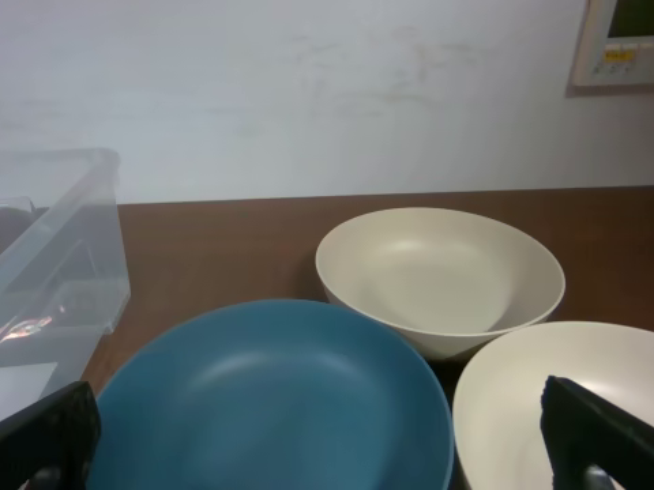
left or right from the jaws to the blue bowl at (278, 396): left
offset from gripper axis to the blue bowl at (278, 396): left by 2.3cm, down by 15.6cm
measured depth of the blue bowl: 31.1cm
